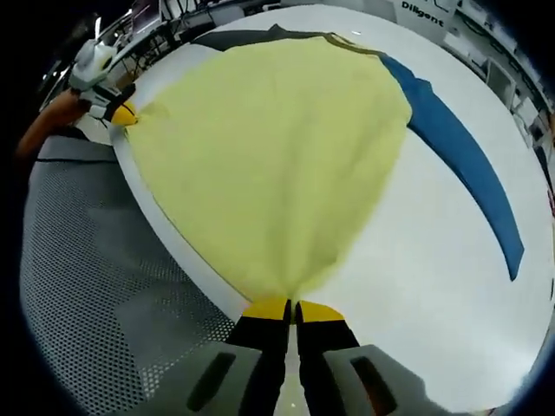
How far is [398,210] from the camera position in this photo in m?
0.135

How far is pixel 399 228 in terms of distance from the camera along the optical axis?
0.429 ft

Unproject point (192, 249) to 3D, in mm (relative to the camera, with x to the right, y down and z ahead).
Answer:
(-81, 26, 137)

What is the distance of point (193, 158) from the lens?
0.526 feet

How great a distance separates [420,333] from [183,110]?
0.364m

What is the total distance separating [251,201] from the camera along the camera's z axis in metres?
0.143

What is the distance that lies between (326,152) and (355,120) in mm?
55

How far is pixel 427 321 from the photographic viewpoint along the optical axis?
0.106 meters

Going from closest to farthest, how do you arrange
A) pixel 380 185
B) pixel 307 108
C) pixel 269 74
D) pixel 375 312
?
pixel 375 312, pixel 380 185, pixel 307 108, pixel 269 74

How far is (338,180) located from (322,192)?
0.71 inches

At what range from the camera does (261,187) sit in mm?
146

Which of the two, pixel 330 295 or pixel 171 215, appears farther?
pixel 171 215

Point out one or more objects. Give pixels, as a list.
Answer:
- white table (442, 277)
- blue sleeve (468, 165)

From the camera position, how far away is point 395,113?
0.163 m

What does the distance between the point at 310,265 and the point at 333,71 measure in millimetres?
244

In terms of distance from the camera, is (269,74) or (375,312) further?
(269,74)

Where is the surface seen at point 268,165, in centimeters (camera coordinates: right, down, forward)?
(-1.7, -4.5, 15.1)

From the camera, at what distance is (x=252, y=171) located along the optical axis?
0.493ft
